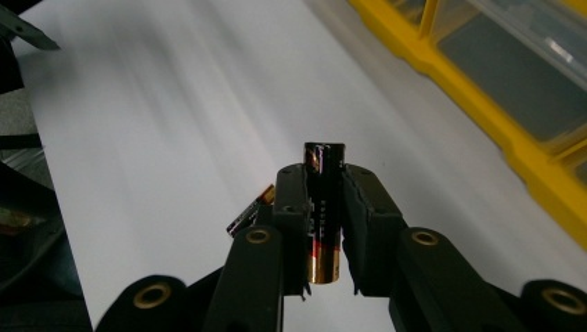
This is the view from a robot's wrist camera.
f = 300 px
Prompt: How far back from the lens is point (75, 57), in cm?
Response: Its depth is about 34.0 centimetres.

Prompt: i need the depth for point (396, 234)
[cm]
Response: Somewhere near 7.0 centimetres.

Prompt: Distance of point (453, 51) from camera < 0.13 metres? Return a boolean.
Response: False

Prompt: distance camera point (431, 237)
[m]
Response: Maybe 0.067 metres.

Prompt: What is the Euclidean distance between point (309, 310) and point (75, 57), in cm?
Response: About 36.8 centimetres, straight-line.

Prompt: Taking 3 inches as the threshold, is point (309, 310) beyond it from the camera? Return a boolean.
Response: True

